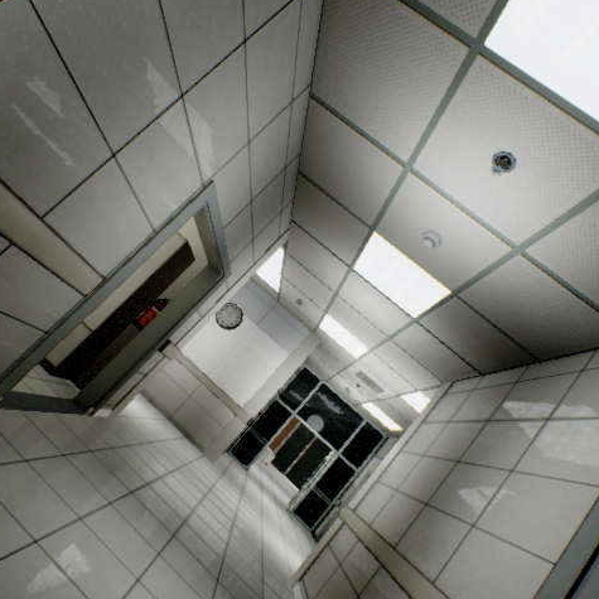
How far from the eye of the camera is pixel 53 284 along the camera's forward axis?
2262mm

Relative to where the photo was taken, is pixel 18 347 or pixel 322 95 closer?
pixel 18 347

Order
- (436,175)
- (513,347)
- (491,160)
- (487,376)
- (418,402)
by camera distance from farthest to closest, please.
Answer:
(418,402)
(487,376)
(513,347)
(436,175)
(491,160)

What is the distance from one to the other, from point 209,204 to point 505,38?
2039 millimetres

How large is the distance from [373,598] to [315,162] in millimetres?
3795

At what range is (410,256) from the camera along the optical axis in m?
4.06

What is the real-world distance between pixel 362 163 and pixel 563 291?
1.81m

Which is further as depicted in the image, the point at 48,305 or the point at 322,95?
the point at 322,95

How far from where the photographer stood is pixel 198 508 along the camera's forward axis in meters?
4.29

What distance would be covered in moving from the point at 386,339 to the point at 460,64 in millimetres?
4166

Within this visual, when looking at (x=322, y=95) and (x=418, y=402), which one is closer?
(x=322, y=95)

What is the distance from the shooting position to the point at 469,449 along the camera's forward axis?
373 cm

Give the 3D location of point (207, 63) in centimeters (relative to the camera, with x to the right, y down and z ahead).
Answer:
(-49, -122, 217)

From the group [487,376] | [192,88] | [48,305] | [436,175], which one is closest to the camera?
[192,88]

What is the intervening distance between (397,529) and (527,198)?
9.67ft

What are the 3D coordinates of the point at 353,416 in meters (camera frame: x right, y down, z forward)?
(1.49, 3.34, 11.30)

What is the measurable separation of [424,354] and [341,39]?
3936 millimetres

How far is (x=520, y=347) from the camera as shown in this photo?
3.96 meters

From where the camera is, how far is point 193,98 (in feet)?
7.40

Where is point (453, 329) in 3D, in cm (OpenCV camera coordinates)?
(166, 35, 454)

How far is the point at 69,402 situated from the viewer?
3.79m

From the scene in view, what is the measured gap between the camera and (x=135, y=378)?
4.50 m

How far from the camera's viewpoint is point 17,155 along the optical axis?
5.20 feet
